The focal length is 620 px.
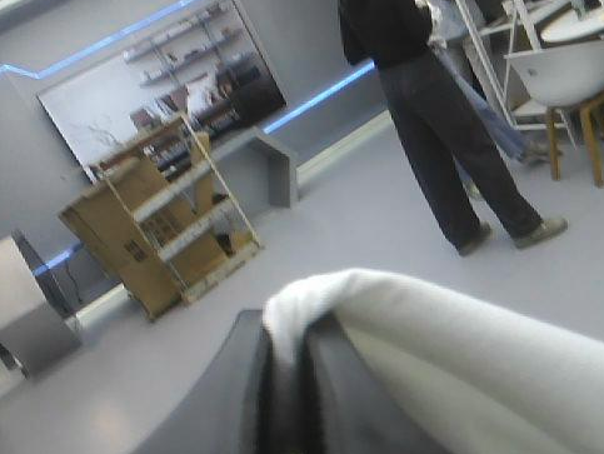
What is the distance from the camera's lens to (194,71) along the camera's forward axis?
4.97m

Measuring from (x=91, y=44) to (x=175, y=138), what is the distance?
124.0cm

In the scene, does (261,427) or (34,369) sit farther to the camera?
(34,369)

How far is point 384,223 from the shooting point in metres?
3.58

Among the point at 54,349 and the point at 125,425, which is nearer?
the point at 125,425

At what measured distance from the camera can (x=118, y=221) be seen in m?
3.74

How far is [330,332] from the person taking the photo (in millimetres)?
105

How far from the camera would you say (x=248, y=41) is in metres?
5.09

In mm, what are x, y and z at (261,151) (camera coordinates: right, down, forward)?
(-316, -594, 4841)

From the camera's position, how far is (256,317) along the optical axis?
0.11 metres

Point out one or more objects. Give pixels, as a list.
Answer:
- T-shirt [489, 383]

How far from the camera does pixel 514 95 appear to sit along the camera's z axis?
377.9cm

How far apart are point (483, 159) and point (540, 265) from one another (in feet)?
1.56

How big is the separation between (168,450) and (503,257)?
2.73 meters

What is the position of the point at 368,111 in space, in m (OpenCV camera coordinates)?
(0.588, -1.023, 5.449)

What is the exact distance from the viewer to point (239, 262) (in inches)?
156.78

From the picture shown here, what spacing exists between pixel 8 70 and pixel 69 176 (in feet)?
2.95

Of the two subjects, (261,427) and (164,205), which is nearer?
(261,427)
